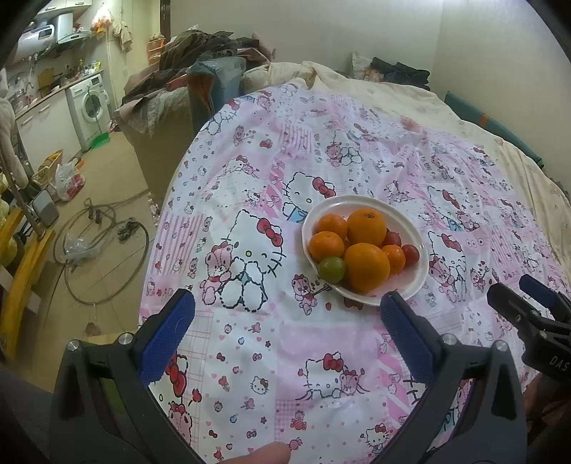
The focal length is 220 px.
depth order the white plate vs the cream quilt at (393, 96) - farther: The cream quilt
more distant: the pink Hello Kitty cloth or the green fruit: The green fruit
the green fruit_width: 0.032 m
